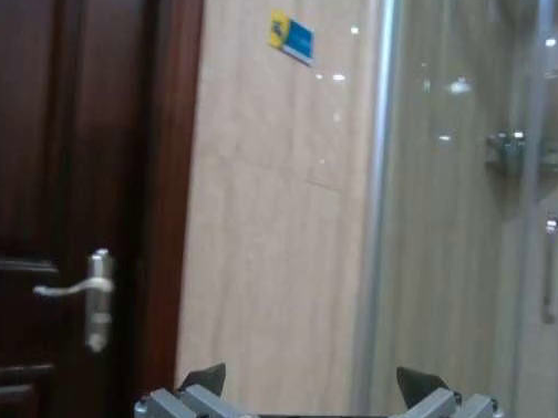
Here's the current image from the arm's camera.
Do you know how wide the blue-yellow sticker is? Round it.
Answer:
7 cm.
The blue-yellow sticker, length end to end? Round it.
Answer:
11 cm.
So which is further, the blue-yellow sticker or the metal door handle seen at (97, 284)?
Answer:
The blue-yellow sticker.
